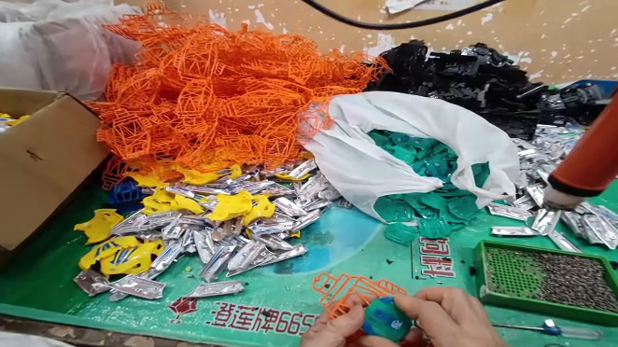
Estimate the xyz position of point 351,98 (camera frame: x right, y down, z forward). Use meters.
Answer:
(0.085, -0.194, 0.575)

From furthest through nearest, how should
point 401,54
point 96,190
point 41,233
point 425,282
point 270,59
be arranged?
point 401,54, point 270,59, point 96,190, point 41,233, point 425,282

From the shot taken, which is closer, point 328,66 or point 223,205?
point 223,205

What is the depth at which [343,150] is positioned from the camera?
488 millimetres

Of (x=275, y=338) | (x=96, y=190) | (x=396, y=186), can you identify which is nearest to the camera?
(x=275, y=338)

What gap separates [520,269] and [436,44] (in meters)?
0.75

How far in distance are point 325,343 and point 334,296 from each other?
0.05m

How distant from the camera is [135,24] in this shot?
0.58m

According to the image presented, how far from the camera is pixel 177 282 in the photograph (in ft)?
1.23

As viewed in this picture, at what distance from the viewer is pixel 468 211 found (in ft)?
1.34

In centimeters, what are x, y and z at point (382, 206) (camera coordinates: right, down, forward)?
(11.2, 6.6, 44.1)

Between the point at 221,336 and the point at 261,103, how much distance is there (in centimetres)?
43.6

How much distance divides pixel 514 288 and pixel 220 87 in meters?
0.63

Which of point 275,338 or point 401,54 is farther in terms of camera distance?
point 401,54

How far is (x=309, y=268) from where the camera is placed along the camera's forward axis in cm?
37.5

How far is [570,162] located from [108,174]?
63.6cm

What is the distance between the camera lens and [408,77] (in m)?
0.71

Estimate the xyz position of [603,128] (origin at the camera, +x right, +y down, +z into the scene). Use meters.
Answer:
(0.225, -0.046, 0.206)

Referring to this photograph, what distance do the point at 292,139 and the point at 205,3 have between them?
623mm

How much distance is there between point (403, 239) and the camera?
39.9cm

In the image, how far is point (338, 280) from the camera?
271mm

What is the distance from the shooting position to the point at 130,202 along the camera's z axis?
1.653 ft
